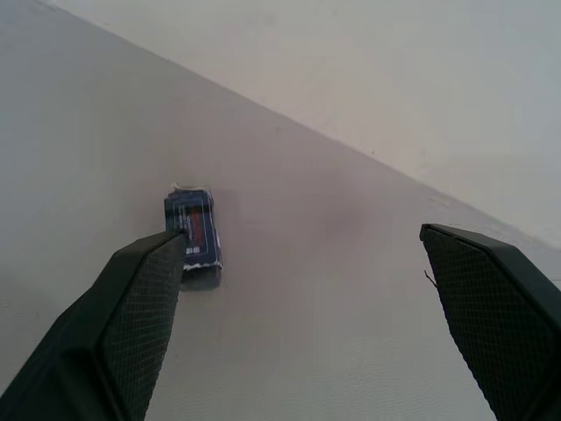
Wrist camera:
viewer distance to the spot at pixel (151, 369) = 7 centimetres.
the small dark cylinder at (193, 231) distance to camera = 11 centimetres.
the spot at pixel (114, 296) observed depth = 6 centimetres.
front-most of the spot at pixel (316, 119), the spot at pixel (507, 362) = The spot at pixel (507, 362).
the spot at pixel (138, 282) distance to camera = 7 centimetres.
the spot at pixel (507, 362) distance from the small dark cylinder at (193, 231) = 9 centimetres.
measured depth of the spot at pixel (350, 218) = 13 centimetres.
